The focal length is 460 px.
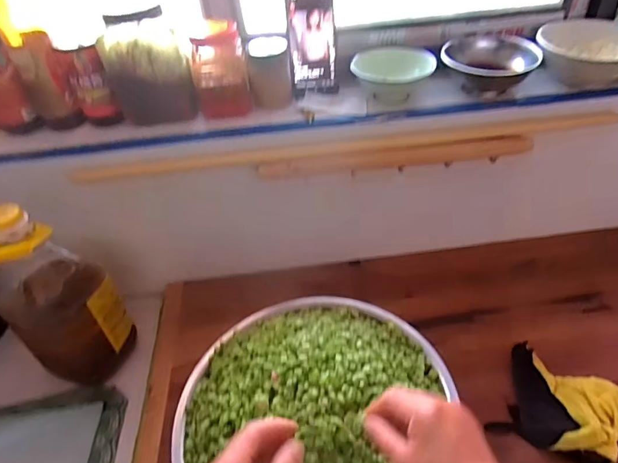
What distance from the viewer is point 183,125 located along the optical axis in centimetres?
72.5

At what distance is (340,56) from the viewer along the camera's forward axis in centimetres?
74.8

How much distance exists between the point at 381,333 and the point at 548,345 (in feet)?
0.932

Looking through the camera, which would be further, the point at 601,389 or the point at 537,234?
the point at 537,234

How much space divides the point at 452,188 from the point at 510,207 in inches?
4.29

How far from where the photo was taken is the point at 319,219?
2.497 feet

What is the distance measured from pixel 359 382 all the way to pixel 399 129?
39.6 cm

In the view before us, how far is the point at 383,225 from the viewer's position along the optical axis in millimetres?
772

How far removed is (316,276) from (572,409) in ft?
1.505

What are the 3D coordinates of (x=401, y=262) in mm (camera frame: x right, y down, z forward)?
(176, 58, 857)

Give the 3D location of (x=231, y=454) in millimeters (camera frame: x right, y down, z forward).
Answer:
(-60, 171, 353)

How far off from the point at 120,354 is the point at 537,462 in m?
0.645

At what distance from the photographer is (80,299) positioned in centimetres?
67.3

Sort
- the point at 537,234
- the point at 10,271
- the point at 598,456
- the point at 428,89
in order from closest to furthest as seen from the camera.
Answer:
the point at 598,456
the point at 10,271
the point at 428,89
the point at 537,234

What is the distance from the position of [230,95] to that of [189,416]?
0.464m

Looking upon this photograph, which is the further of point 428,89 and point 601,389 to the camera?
point 428,89

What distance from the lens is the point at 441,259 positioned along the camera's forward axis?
86.1 centimetres

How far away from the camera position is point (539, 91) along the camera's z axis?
2.422 feet

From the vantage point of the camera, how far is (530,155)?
2.391 ft

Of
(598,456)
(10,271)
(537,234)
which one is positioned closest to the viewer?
(598,456)

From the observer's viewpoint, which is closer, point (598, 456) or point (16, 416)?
point (598, 456)

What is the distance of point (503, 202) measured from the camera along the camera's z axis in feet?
2.490

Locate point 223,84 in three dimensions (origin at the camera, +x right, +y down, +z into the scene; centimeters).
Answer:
(-13.0, -22.4, 70.1)
